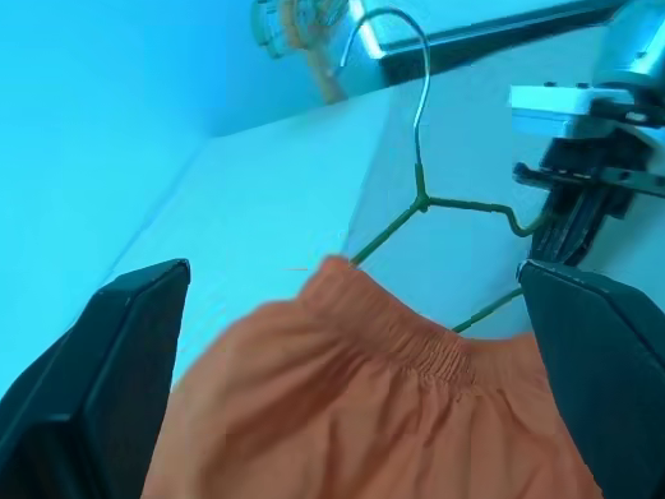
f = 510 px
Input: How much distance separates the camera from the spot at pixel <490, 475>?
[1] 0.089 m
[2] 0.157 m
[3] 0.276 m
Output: [3] 0.276 m
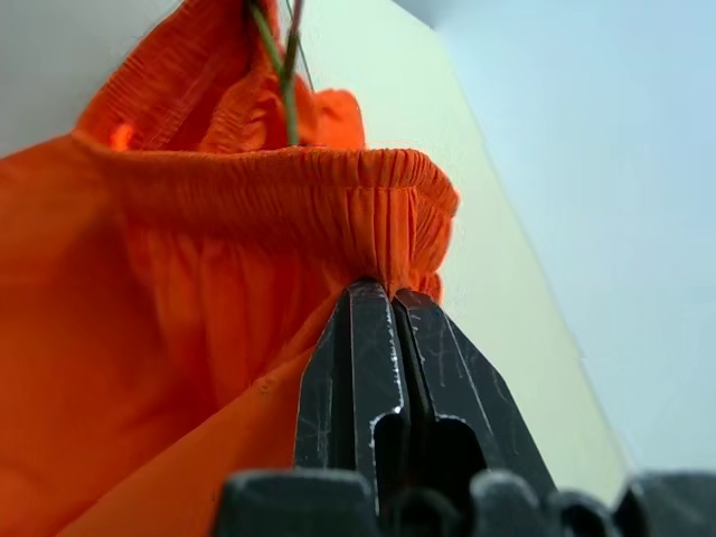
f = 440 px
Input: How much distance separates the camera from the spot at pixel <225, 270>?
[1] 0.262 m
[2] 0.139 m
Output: [2] 0.139 m
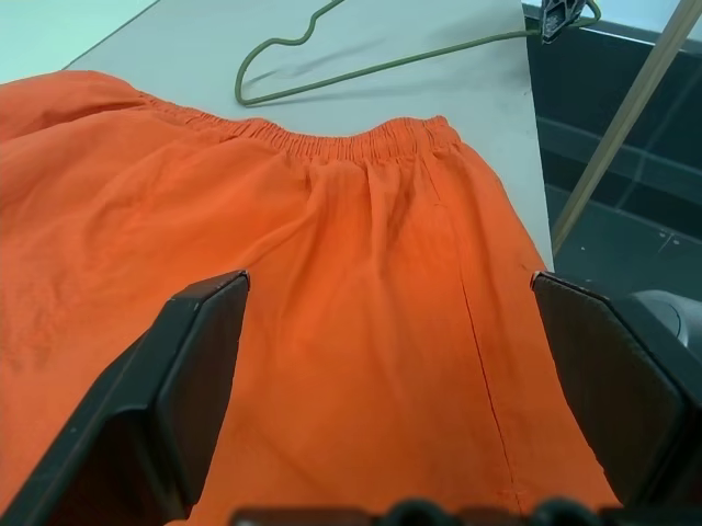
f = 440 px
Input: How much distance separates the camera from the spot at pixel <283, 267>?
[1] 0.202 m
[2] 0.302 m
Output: [1] 0.202 m
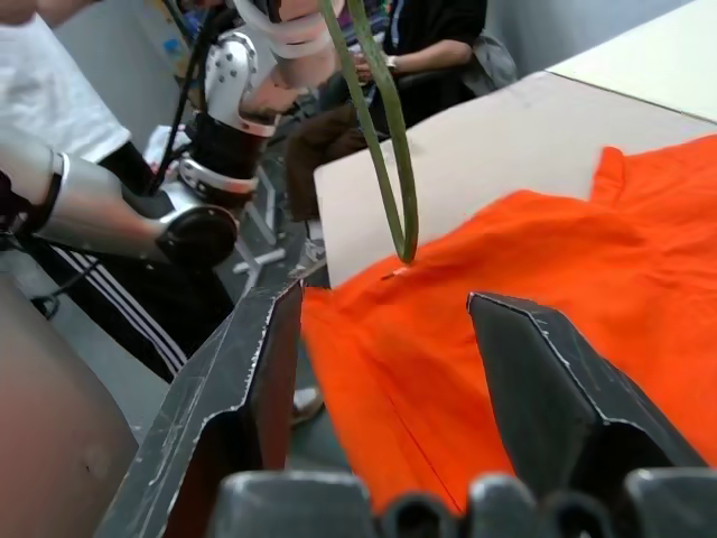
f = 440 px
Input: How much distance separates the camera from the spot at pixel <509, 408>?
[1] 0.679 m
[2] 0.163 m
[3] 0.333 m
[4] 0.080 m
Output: [4] 0.080 m
